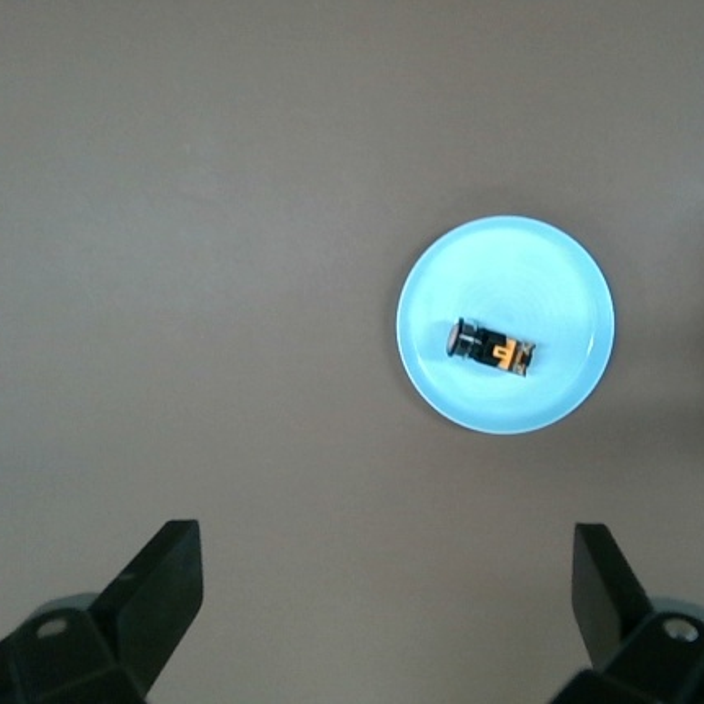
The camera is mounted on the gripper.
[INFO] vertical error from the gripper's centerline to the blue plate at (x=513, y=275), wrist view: Up 6.6 centimetres
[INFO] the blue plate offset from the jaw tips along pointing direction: 39.6 centimetres
